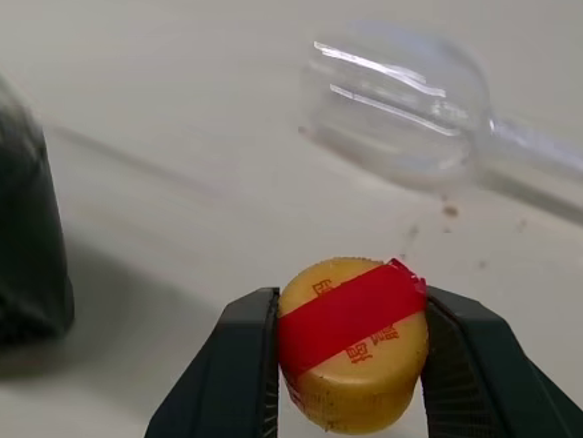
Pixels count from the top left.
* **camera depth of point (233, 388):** 66 millimetres.
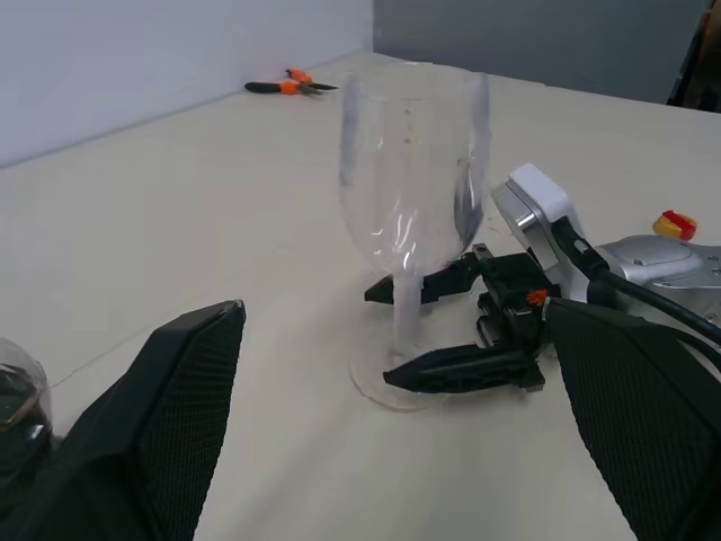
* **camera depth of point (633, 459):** 72 millimetres.
